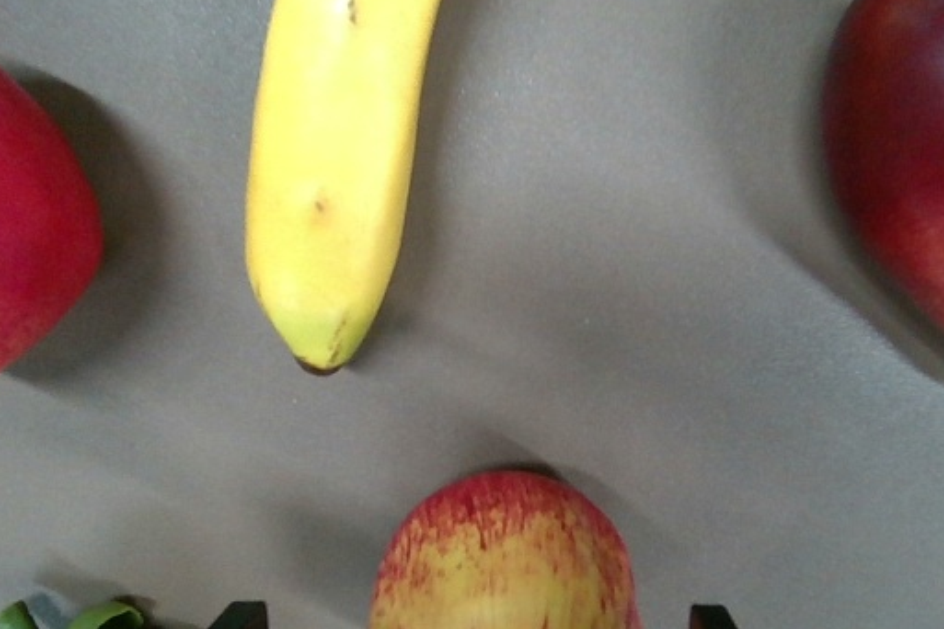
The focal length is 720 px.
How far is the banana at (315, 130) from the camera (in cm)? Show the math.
True size ≈ 3.4 cm
Opposite edges: (254, 117), (415, 153)
Size in the image = √((415 - 254)² + (153 - 117)²) = 165 px
Distance = focal length · true size / size in the image = 720 · 3.4 / 165 = 14.8 cm
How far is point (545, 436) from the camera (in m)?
0.201
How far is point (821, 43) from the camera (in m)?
0.171
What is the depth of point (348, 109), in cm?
14.4
